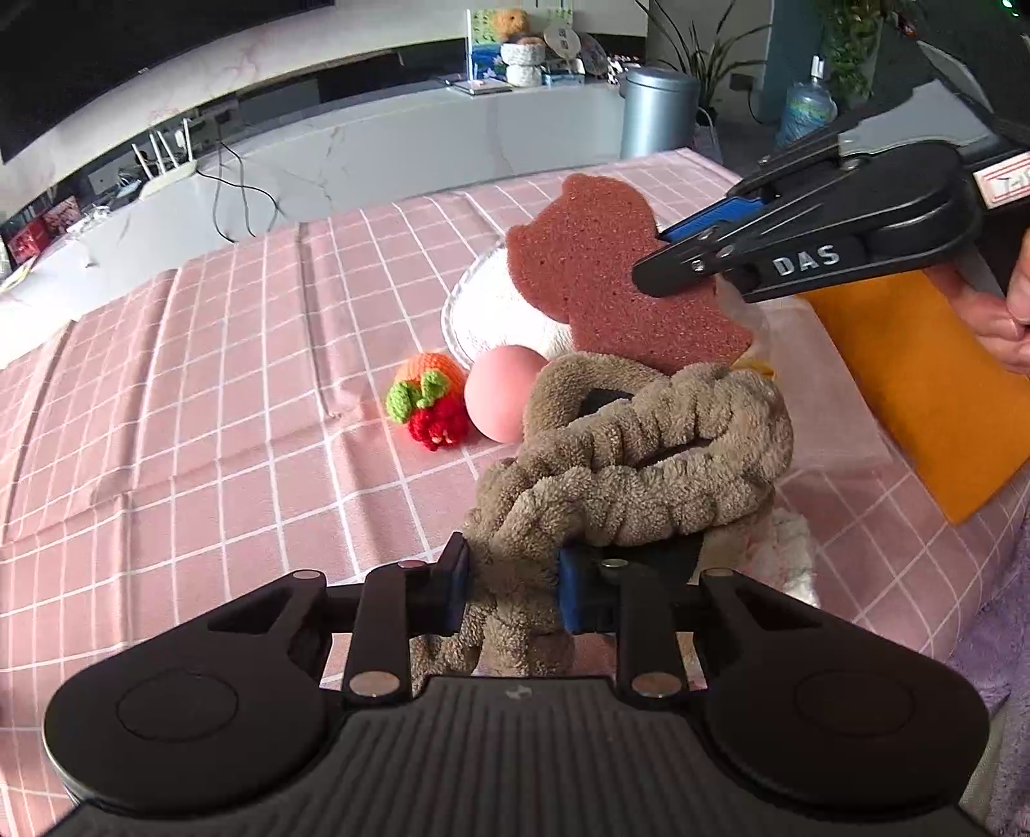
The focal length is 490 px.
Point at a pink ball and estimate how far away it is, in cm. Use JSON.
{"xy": [503, 393], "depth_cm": 24.1}
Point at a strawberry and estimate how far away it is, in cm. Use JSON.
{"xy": [427, 400], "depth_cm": 24.5}
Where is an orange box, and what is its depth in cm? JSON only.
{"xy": [920, 385], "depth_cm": 23.1}
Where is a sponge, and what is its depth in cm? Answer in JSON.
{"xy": [593, 257], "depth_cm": 20.2}
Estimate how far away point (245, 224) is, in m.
1.156
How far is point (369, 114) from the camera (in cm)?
112.1
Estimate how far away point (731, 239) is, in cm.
13.0
